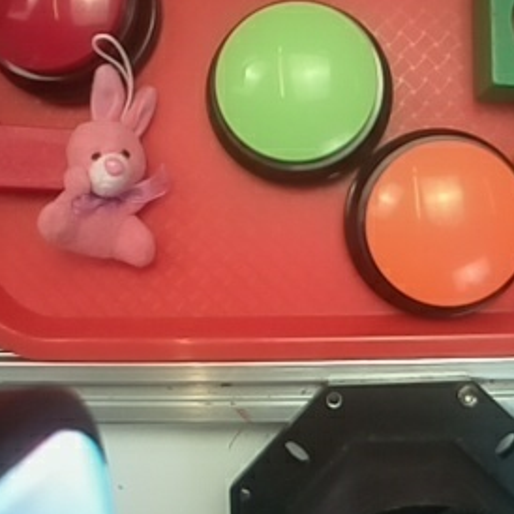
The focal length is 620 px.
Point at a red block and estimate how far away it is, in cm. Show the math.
Position in the image: (15, 154)
Endpoints: (22, 188), (26, 126)
Size in pixels = sqrt((26 - 22)^2 + (188 - 126)^2) = 62 px
Actual size: about 3.0 cm
Depth = focal length * actual size / size in pixels = 620 * 3.0 / 62 = 30.0 cm
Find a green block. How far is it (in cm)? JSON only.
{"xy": [507, 29], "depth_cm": 27.6}
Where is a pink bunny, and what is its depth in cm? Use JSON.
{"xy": [98, 192], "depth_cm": 28.0}
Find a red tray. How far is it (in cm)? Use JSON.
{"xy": [227, 259], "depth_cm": 29.7}
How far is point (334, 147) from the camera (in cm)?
27.6
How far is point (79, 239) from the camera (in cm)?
28.5
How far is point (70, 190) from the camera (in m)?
0.284
